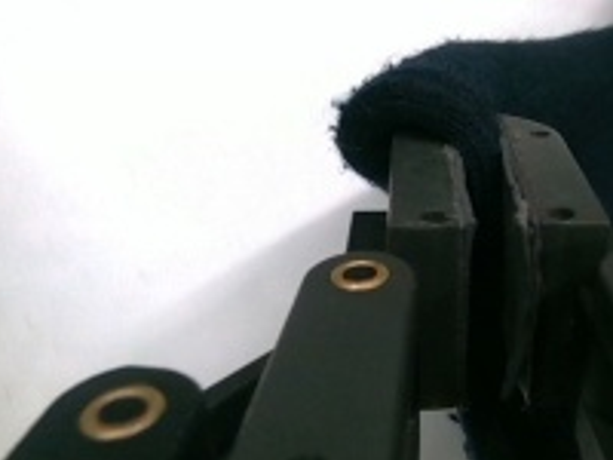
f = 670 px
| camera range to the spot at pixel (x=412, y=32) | 8.5 inches |
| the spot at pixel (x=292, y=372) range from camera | 2.6 inches |
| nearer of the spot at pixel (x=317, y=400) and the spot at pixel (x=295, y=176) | the spot at pixel (x=317, y=400) |
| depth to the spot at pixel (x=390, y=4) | 8.8 inches |
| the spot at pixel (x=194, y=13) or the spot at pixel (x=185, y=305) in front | the spot at pixel (x=185, y=305) |
